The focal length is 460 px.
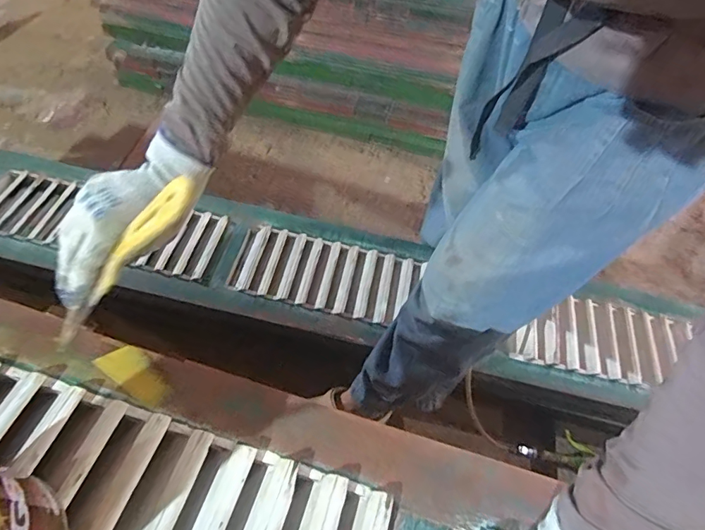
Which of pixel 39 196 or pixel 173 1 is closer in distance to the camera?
pixel 39 196

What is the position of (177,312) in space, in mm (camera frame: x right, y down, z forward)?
(-382, 103, 995)

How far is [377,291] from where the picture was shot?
94.9cm

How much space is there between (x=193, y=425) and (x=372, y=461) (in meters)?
0.162

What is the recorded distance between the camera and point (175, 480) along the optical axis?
378 mm

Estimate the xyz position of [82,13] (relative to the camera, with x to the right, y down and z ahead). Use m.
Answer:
(-1.061, -0.988, 1.767)

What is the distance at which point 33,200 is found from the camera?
1009mm

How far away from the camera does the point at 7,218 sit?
3.194 ft

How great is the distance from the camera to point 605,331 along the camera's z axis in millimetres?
952

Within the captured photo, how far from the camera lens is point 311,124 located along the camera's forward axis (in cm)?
144.3

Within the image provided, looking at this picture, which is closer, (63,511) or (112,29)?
(63,511)

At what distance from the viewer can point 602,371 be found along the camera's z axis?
0.894 metres

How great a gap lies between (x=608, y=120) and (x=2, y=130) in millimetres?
1584

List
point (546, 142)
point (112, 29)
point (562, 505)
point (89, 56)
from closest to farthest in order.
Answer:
point (562, 505) < point (546, 142) < point (112, 29) < point (89, 56)

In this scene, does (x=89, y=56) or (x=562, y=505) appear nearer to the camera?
(x=562, y=505)

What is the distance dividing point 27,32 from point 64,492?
193.8cm

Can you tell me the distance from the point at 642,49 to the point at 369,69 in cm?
97.6

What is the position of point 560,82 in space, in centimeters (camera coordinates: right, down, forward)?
(20.8, -18.3, 46.3)

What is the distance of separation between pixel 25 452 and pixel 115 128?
4.087ft

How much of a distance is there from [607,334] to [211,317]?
84.3 centimetres

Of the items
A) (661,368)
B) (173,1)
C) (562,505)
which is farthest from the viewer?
(173,1)

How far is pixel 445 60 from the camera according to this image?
1.220 m

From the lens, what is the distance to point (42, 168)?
3.470 feet
